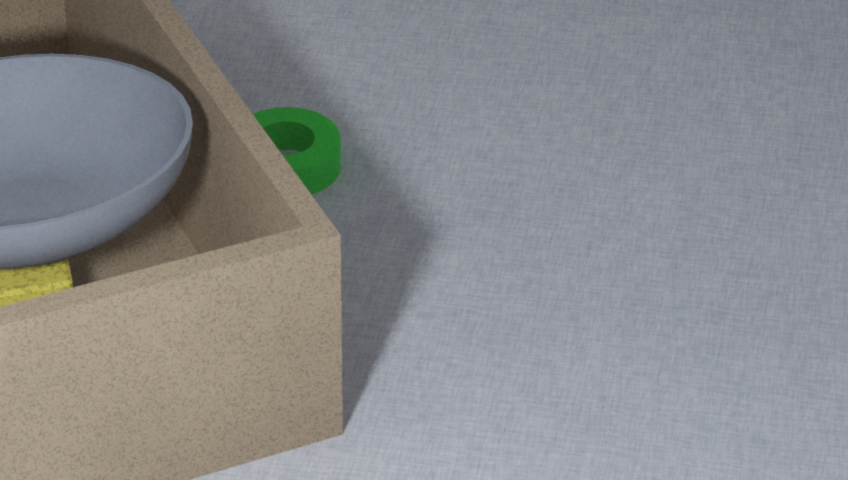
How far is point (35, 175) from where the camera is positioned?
4.319ft

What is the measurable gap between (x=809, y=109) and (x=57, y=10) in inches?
16.98

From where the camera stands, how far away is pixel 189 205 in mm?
1379

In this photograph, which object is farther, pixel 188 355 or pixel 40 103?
pixel 40 103

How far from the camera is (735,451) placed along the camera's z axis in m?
1.270

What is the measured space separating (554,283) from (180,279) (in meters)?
0.262

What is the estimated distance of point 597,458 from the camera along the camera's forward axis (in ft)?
4.152

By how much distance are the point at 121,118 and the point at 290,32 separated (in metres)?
0.258

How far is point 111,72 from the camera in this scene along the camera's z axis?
132.6 cm

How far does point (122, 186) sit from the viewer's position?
129.8cm

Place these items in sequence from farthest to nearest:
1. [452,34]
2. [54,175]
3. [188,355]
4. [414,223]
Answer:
[452,34]
[414,223]
[54,175]
[188,355]

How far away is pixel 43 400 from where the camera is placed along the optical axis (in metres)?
1.184

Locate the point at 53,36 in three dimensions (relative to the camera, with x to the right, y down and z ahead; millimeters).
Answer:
(-213, -117, 1525)

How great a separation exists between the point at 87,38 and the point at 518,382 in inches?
13.64

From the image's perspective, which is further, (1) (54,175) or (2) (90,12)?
(2) (90,12)

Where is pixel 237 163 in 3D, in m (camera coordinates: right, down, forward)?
(-0.090, -0.037, 1.281)

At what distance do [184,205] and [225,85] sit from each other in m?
0.107

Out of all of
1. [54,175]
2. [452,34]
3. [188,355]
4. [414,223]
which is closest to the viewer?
[188,355]

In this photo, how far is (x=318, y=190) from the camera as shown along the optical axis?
143.5 cm

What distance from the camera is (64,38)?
1529 mm

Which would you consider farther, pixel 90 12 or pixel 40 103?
pixel 90 12

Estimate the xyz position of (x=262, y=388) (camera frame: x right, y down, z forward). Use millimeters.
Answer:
(-75, 69, 1237)

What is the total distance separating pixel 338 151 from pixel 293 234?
0.239 m
